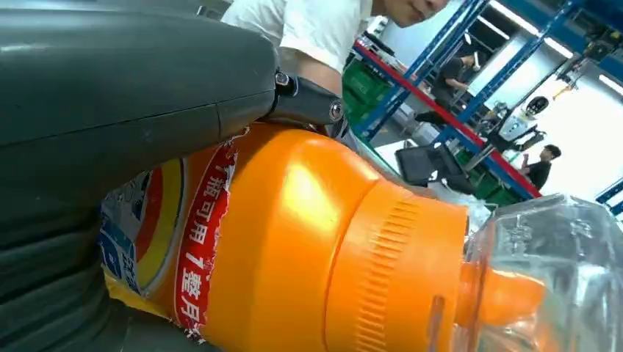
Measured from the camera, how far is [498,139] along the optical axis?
139.05 inches
